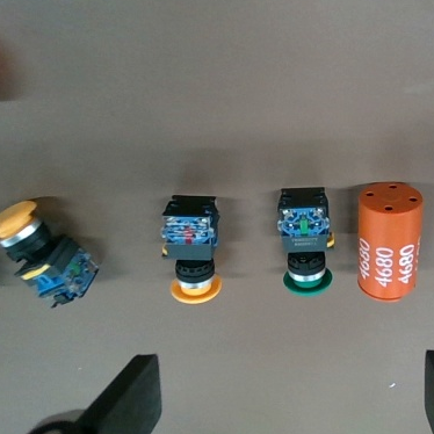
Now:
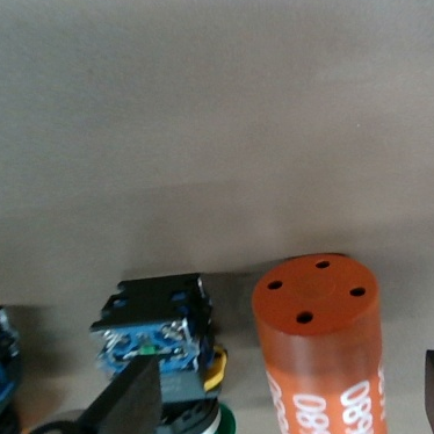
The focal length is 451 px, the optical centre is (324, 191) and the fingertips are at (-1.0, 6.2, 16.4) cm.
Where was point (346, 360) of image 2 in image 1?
[406, 231]
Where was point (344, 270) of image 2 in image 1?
[404, 190]
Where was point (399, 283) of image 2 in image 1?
[430, 202]
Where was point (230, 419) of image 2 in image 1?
[328, 272]
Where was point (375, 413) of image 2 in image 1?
[413, 264]
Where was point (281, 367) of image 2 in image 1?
[373, 233]
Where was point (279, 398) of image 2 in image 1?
[366, 251]
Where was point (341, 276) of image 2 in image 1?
[404, 192]
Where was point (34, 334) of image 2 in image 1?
[228, 215]
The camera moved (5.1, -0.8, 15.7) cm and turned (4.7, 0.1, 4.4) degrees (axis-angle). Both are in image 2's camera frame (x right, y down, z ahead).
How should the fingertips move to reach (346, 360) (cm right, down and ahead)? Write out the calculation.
Match in image 1: (406, 231)
Lens distortion: small
Without the rotation = (406, 231) rotated by (-4.7, -0.1, -4.4) degrees = (410, 262)
Disparity in y = 262 − 360 = -98 px
Pixels from centre = 262 − 191 = 71 px
Depth = (focal length × move down − pixels from centre × move ahead) / disparity = (451 × (-0.8) − 71 × 15.7) / (-98) = (-360.8 − 1114.7) / (-98) = -1475.5 / (-98) = 15.1 cm
Right of the camera = (x − centre x) × depth / focal length = (346 − 324) × 15.1 / 451 = 0.7 cm
Down from the camera = (y − centre y) × depth / focal length = (360 − 191) × 15.1 / 451 = 5.7 cm
From the fingertips = (right, down, depth) − fingertips = (0.7, 5.7, 15.1) − (-1.0, 6.2, 16.4) = (1.7, -0.5, -1.3) cm
Between the fingers? yes
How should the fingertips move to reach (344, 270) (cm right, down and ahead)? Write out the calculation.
Match in image 1: (404, 190)
Lens distortion: small
Without the rotation = (404, 190) rotated by (-4.7, -0.1, -4.4) degrees = (405, 221)
Disparity in x = 405 − 344 = 61 px
Pixels from centre = 405 − 324 = 81 px
Depth = (focal length × move right − pixels from centre × move ahead) / disparity = (451 × 5.1 − 81 × 15.7) / 61 = (2300.1 − 1271.7) / 61 = 1028.4 / 61 = 16.9 cm
Right of the camera = (x − centre x) × depth / focal length = (344 − 324) × 16.9 / 451 = 0.7 cm
Down from the camera = (y − centre y) × depth / focal length = (270 − 191) × 16.9 / 451 = 3.0 cm
From the fingertips = (right, down, depth) − fingertips = (0.7, 3.0, 16.9) − (-1.0, 6.2, 16.4) = (1.7, -3.2, 0.5) cm
Between the fingers? no
